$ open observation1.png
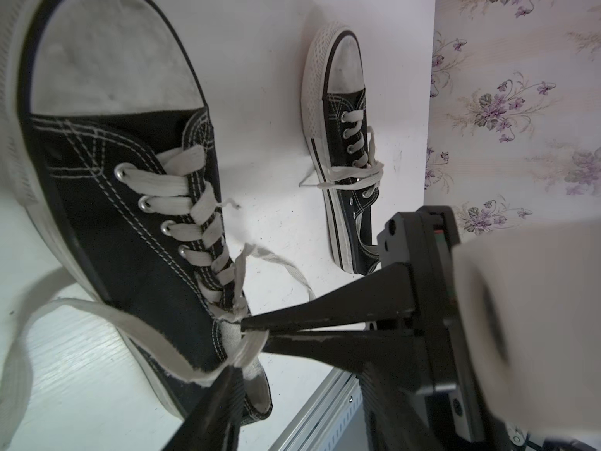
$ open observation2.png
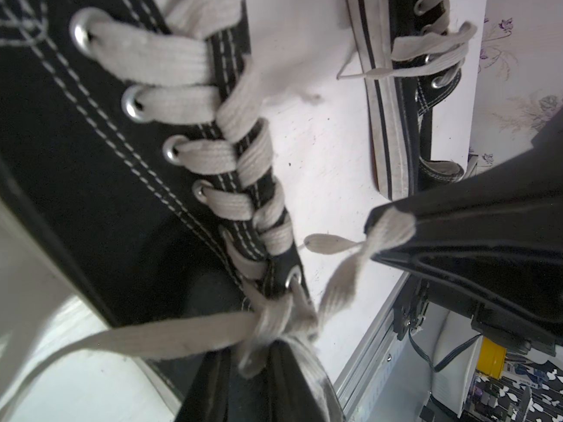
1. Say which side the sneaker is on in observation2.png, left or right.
Left.
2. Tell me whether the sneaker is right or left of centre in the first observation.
Left.
